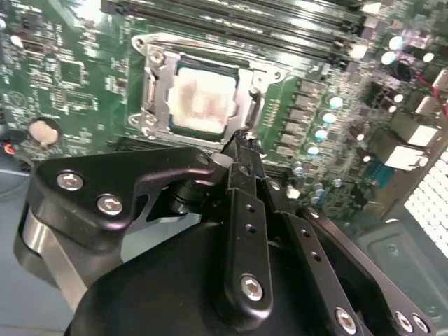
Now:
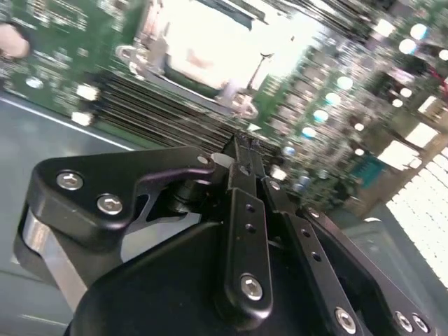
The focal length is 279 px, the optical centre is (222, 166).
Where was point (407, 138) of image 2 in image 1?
[409, 141]
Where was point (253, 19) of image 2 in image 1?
[237, 68]
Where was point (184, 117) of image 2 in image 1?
hidden
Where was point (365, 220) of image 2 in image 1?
[386, 221]
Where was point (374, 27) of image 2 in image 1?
[349, 52]
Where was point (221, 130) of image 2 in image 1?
hidden
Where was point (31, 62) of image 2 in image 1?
[62, 144]
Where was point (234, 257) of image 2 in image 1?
on the gripper
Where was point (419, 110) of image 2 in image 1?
[415, 110]
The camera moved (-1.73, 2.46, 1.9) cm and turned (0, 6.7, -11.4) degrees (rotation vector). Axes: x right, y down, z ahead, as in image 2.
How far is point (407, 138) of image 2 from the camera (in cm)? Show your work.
Same point in image 1: (409, 141)
Lens distortion: small
Without the rotation = (409, 141) rotated by (0, -6.7, 11.4) degrees = (366, 175)
Shift in x = 366 − 407 = -41 px
Pixels from centre = 366 − 222 = 144 px
Depth = (focal length × move right − pixels from centre × move ahead) / shift = (279 × (-1.73) − 144 × 1.9) / (-41) = (-482.67 − 273.6) / (-41) = -756.27 / (-41) = 18.4 cm
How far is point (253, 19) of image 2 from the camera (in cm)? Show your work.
Same point in image 1: (237, 68)
Lens distortion: small
Without the rotation = (237, 68) rotated by (0, -6.7, 11.4) degrees = (224, 70)
Shift in y = 70 − 19 = 51 px
Pixels from centre = 70 − 166 = -96 px
Depth = (focal length × move down − pixels from centre × move ahead) / shift = (279 × 2.46 − (-96) × 1.9) / 51 = (686.34 − (-182.4)) / 51 = 868.74 / 51 = 17.0 cm
